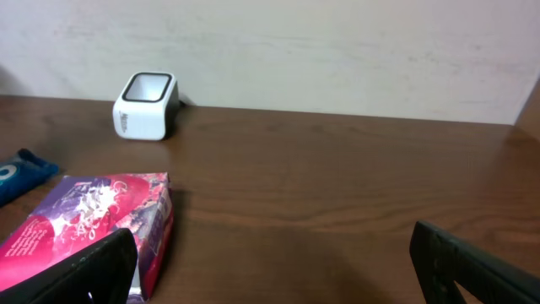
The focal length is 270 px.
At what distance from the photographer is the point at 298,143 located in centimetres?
48.5

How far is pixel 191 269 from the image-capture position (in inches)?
10.48

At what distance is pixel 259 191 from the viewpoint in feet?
1.214

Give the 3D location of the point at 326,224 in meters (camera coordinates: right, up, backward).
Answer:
(0.070, -0.087, -0.325)

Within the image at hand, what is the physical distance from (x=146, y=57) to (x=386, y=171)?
507 millimetres

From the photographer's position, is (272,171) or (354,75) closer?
(272,171)

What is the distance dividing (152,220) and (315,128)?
0.369 metres

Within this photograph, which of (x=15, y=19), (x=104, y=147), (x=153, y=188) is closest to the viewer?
(x=153, y=188)

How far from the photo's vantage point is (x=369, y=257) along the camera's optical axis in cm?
28.8

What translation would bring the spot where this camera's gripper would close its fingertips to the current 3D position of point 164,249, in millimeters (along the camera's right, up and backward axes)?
(-98, -59, -165)

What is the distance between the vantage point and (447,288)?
0.265 feet

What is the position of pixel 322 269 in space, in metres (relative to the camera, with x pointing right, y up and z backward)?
(0.055, -0.119, -0.272)

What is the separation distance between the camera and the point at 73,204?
9.86 inches

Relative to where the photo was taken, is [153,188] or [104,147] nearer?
[153,188]

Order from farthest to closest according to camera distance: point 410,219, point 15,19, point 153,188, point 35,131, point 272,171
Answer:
point 15,19, point 35,131, point 272,171, point 410,219, point 153,188

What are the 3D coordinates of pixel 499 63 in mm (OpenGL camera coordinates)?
(461, 173, -539)

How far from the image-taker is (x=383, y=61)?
546 mm

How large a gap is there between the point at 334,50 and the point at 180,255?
0.459 m

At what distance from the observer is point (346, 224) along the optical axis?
12.85 inches

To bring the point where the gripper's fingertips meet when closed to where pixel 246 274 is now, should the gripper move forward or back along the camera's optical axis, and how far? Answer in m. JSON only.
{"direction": "forward", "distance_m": 0.169}

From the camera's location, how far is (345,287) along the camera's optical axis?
257mm

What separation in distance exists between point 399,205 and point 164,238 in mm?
289

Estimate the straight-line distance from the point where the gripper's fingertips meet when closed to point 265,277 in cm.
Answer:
18.9

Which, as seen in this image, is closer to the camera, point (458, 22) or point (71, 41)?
point (458, 22)

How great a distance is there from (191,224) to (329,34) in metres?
0.426

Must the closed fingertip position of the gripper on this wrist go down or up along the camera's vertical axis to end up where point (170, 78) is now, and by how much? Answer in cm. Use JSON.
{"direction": "up", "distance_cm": 16.7}

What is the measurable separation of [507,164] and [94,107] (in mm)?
791
